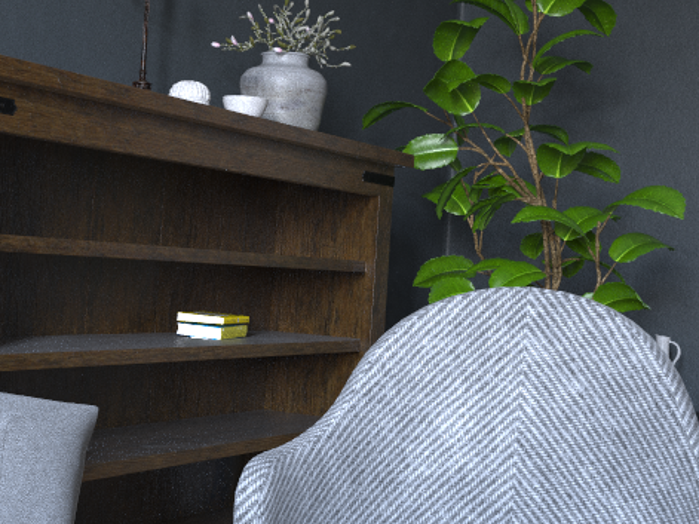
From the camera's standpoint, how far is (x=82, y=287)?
326cm

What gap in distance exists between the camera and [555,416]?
1.85 m

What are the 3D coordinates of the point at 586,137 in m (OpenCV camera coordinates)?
(0.90, -0.48, 5.06)

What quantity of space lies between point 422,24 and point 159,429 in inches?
87.7

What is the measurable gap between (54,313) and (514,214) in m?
2.45

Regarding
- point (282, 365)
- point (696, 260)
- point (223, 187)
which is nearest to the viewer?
point (223, 187)

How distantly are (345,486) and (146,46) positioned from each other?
1.78 m

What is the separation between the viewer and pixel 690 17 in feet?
16.0

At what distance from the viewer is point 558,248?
3.91 metres

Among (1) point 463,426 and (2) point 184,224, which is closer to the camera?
(1) point 463,426

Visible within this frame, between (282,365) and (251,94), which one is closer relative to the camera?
(251,94)

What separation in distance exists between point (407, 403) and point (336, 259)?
1.85 metres

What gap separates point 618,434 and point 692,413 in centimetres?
11

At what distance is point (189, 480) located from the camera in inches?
146

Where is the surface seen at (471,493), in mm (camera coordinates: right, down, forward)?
(171, 326, 1863)

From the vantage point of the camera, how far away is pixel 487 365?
188 cm

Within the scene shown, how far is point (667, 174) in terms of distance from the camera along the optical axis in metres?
4.91

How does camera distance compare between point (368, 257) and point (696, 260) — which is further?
point (696, 260)

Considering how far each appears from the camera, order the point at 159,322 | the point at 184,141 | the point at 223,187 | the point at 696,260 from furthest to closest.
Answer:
the point at 696,260 → the point at 223,187 → the point at 159,322 → the point at 184,141

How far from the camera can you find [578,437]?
1834mm

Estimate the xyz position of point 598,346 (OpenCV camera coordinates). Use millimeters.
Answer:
(344, 117, 1839)

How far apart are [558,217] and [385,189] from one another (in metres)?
0.51

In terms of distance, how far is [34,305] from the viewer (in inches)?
122
